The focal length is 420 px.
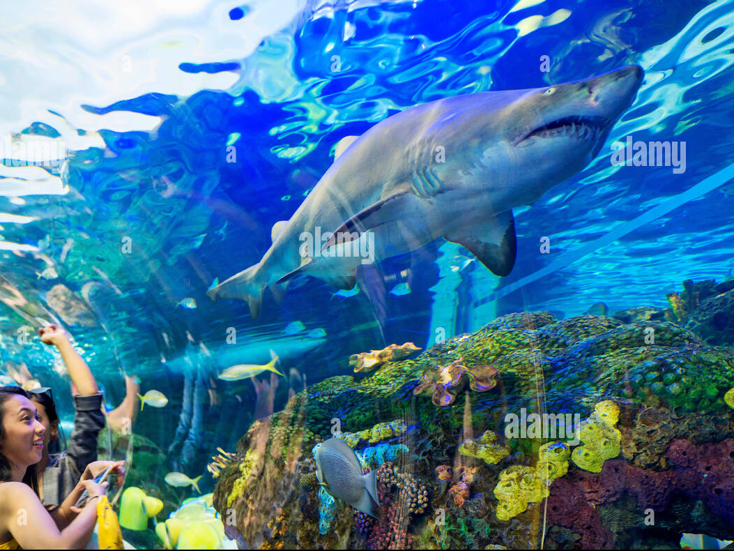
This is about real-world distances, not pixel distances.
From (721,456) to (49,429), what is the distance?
18.4ft

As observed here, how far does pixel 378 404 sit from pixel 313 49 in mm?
5533

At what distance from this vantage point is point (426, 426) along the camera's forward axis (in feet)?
14.9

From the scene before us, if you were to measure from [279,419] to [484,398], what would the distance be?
290 cm

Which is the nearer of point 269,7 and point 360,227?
point 360,227

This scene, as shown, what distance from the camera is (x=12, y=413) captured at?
2.51 meters

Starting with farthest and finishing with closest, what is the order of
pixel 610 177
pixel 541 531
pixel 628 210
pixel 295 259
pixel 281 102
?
pixel 628 210 → pixel 610 177 → pixel 281 102 → pixel 295 259 → pixel 541 531

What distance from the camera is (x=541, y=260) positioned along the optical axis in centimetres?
1625

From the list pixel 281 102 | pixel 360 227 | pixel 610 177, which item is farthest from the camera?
pixel 610 177

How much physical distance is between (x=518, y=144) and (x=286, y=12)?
14.1 feet

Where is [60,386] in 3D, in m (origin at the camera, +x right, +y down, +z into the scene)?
(-10.27, 3.73, 13.36)

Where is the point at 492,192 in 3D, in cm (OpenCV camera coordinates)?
(121, -80, 423)

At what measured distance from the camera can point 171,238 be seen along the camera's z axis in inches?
359

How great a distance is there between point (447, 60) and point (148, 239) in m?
7.14

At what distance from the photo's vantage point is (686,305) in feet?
37.0

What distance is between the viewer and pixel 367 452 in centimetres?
461

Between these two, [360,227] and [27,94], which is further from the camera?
[27,94]

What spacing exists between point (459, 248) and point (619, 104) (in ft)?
27.6

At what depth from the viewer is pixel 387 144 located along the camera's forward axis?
14.9ft

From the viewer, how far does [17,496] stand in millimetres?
2063

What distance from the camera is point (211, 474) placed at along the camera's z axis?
7.71 m

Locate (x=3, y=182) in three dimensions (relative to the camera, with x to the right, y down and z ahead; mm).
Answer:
(-7420, -1892, 8065)

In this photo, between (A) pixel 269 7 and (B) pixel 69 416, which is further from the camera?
(B) pixel 69 416
